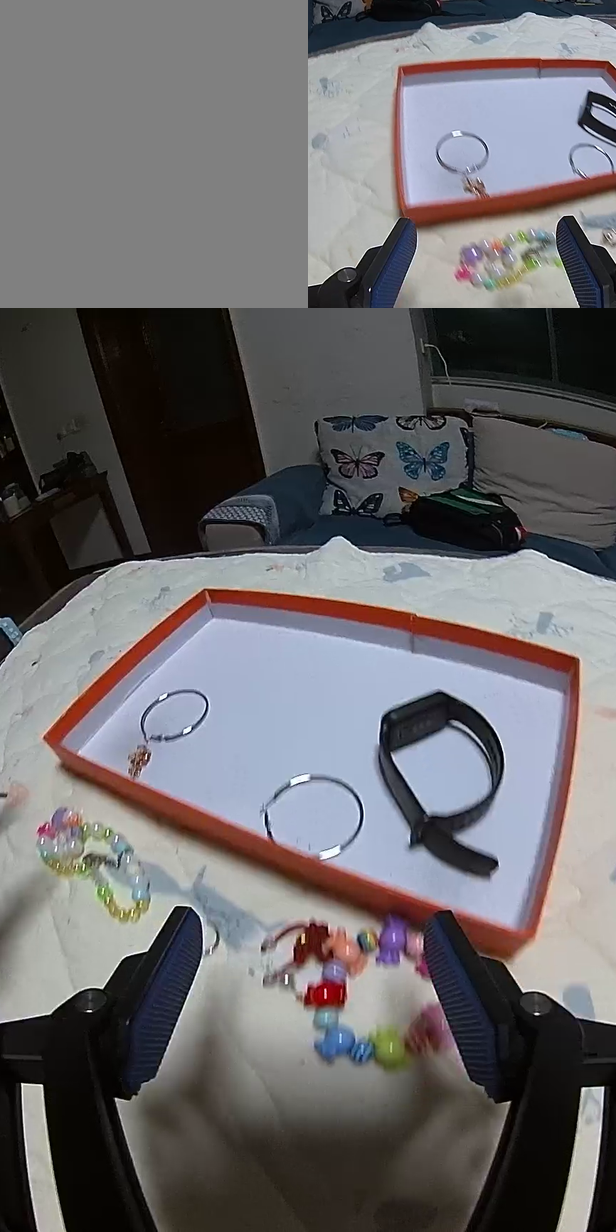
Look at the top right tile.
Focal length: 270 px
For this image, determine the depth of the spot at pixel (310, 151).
Its depth is about 0.258 meters.
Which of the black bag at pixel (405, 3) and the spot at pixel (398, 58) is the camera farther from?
The farther one is the black bag at pixel (405, 3).
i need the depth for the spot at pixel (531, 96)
Depth: 0.316 meters.
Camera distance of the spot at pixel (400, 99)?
0.286 meters from the camera.
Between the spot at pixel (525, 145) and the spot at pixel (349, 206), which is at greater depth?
The spot at pixel (525, 145), it's more distant.
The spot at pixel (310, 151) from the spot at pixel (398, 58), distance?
The distance is about 0.193 meters.
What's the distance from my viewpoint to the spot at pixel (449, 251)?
0.192 meters or so.
